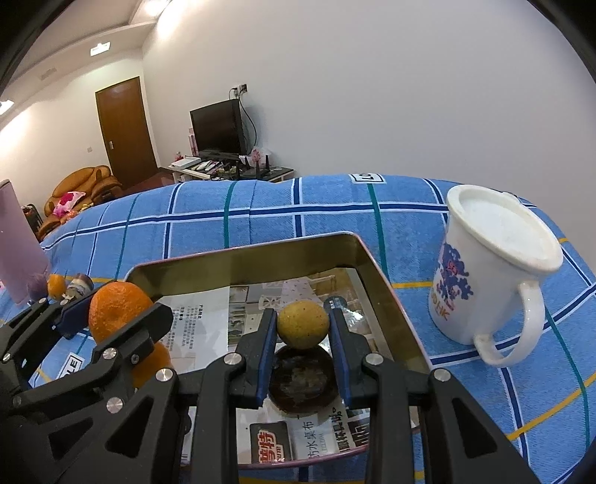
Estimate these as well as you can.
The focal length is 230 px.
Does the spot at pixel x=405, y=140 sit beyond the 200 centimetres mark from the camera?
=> no
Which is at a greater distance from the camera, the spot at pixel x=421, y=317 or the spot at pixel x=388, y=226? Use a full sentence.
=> In terms of distance to the camera, between the spot at pixel x=421, y=317 and the spot at pixel x=388, y=226 the larger belongs to the spot at pixel x=388, y=226.
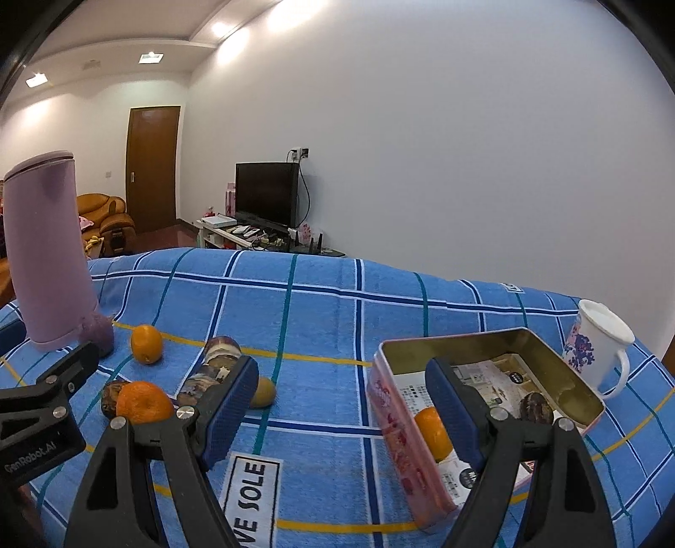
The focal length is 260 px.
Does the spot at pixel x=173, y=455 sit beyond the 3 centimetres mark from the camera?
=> yes
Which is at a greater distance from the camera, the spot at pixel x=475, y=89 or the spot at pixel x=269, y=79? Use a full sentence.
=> In terms of distance to the camera, between the spot at pixel x=475, y=89 and the spot at pixel x=269, y=79 the larger belongs to the spot at pixel x=269, y=79.
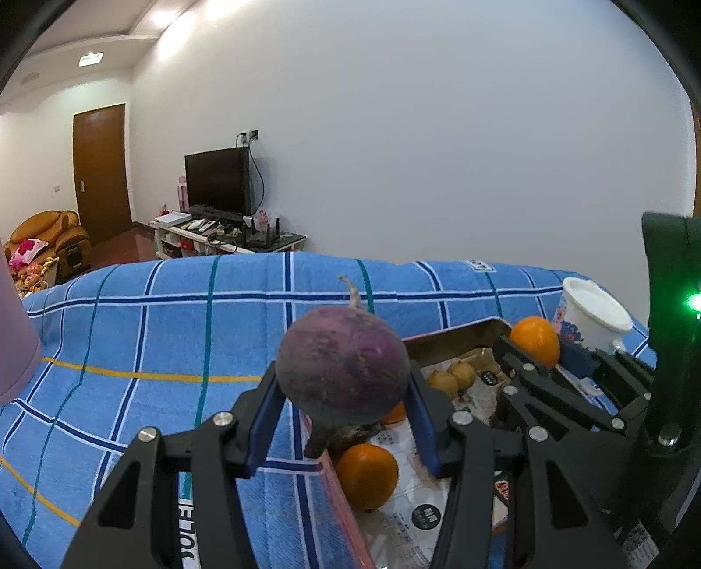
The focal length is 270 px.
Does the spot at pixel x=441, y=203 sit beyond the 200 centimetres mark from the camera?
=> no
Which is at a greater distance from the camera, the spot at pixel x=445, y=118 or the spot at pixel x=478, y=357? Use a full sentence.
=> In terms of distance to the camera, between the spot at pixel x=445, y=118 and the spot at pixel x=478, y=357 the larger belongs to the spot at pixel x=445, y=118.
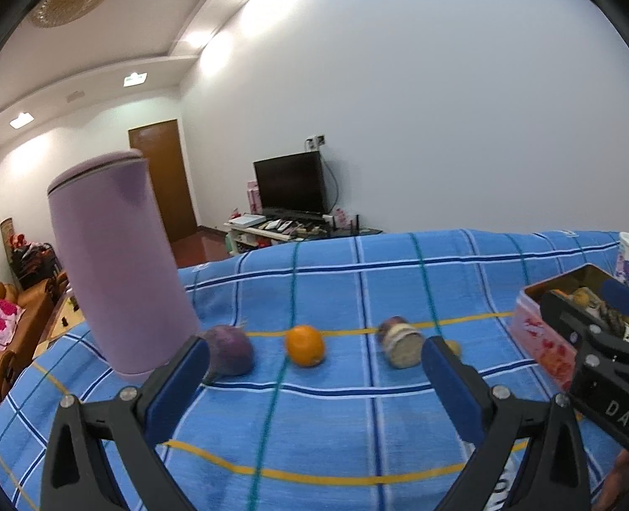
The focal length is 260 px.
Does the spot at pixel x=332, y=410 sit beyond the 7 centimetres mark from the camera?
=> yes
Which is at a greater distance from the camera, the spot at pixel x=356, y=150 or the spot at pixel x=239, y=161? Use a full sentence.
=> In terms of distance to the camera, between the spot at pixel x=356, y=150 and the spot at pixel x=239, y=161 the larger belongs to the spot at pixel x=239, y=161.
